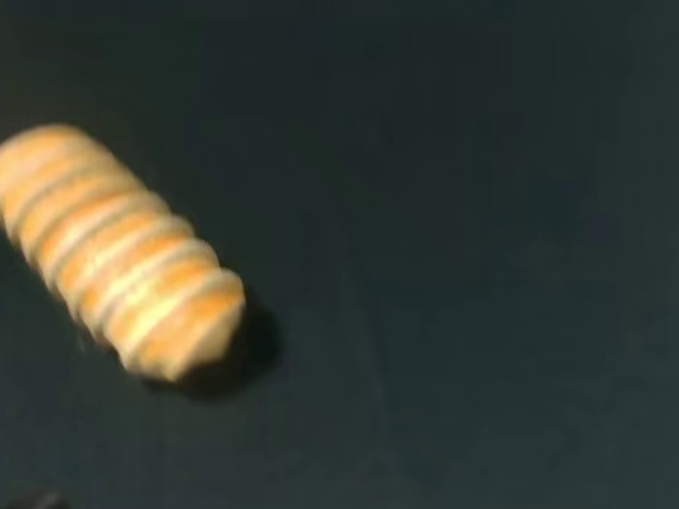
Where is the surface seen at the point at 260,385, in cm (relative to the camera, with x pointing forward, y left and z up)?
(42.2, 3.6, -5.9)

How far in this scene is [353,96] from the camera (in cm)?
53.9

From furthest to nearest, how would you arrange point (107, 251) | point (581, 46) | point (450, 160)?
point (581, 46) → point (450, 160) → point (107, 251)

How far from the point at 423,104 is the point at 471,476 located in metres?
0.229

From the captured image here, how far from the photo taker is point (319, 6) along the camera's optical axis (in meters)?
0.583

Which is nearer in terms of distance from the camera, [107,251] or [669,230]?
[107,251]

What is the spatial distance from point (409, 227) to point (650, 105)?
18.4 centimetres

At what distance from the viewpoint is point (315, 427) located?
1.353 feet

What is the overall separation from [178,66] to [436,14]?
0.546ft

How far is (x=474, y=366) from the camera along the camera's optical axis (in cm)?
43.8

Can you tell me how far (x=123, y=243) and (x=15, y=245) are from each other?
3.30 inches

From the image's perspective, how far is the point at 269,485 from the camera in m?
0.395

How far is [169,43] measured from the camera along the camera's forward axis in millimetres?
551

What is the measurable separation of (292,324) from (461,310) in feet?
0.276

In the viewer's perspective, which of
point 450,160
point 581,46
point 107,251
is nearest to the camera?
point 107,251

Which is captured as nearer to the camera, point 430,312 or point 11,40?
point 430,312

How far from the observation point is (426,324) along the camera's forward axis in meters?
0.450

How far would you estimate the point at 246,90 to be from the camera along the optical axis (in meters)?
0.533

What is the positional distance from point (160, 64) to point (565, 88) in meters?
0.239

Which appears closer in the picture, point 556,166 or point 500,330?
point 500,330

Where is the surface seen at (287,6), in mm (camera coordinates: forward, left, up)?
(580, 31, 152)

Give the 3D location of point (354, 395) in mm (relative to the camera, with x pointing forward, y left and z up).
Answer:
(423, -7, -65)

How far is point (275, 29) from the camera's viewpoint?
567mm
